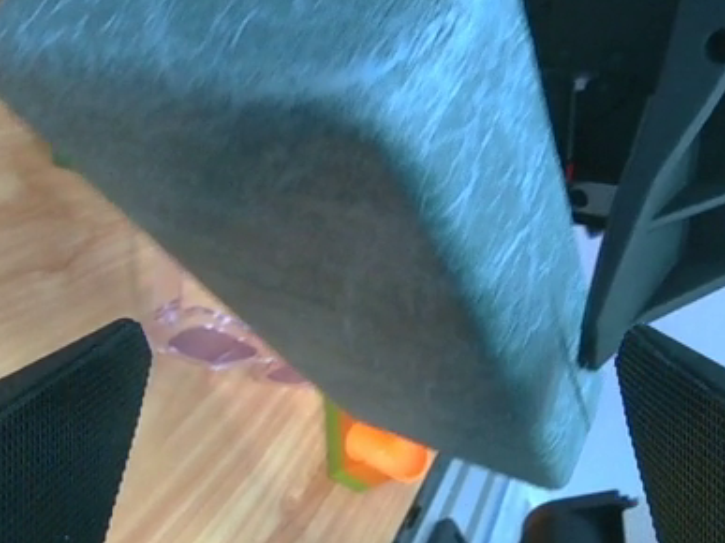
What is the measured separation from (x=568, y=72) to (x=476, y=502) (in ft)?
1.615

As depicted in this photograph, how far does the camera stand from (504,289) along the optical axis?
0.114m

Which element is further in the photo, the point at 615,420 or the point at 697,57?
the point at 615,420

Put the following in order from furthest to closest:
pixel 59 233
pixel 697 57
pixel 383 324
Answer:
pixel 59 233 → pixel 697 57 → pixel 383 324

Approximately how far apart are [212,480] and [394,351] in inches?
12.13

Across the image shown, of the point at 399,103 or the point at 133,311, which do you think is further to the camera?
the point at 133,311

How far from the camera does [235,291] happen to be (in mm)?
139

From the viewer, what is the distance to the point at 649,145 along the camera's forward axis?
0.180m

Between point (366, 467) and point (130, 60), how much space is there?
44.8 centimetres

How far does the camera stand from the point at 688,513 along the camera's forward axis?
118 millimetres

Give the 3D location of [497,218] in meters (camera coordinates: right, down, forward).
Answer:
(0.017, -0.007, 0.103)

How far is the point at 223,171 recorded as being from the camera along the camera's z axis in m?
0.097

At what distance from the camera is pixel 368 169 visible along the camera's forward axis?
85 millimetres

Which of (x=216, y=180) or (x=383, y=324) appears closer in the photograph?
(x=216, y=180)

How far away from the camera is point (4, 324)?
35.4 cm

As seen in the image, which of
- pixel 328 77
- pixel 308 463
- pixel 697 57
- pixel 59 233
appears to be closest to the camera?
pixel 328 77

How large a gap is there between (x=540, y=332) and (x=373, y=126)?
0.070 m

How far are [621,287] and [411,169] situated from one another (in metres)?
0.106

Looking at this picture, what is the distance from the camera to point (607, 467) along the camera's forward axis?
30.28 inches

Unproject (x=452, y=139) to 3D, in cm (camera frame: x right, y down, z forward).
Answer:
(1.0, -1.4, 8.6)

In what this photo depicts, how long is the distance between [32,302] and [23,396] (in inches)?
11.27

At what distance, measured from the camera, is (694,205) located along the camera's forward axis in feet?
0.634

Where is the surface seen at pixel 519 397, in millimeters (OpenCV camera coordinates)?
(28, 22, 143)
